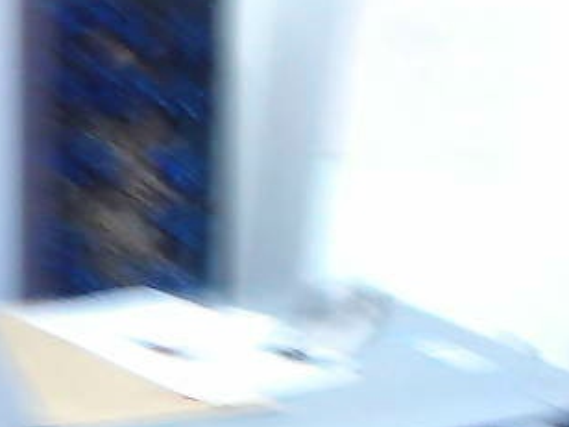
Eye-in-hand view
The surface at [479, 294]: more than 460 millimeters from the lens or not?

yes

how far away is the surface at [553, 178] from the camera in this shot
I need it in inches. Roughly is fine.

45

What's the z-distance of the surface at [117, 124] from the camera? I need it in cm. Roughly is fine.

91

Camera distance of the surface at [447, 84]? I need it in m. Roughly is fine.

1.01

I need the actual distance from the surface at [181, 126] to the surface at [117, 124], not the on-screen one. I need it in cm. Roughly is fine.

7

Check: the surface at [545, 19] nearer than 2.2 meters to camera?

yes

